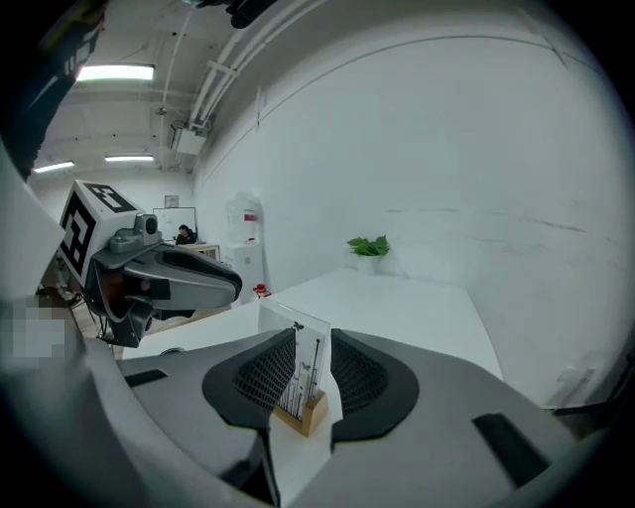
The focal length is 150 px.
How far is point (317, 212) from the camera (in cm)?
89.7
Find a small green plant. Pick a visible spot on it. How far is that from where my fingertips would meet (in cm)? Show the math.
Where the fingertips would meet: pixel (308, 323), depth ≈ 10.7 cm
Small green plant: pixel (362, 247), depth ≈ 65.4 cm
Forward = object depth − fingertip depth = 65.4 − 10.7 = 54.7 cm
Right of the fingertips ≈ 20.8 cm
Down from the fingertips ≈ -7.6 cm
Straight-line distance = √(forward² + right² + down²) = √(54.7² + 20.8² + (-7.6)²) = 59.0 cm
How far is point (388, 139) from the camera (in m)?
0.577
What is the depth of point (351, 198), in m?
0.750
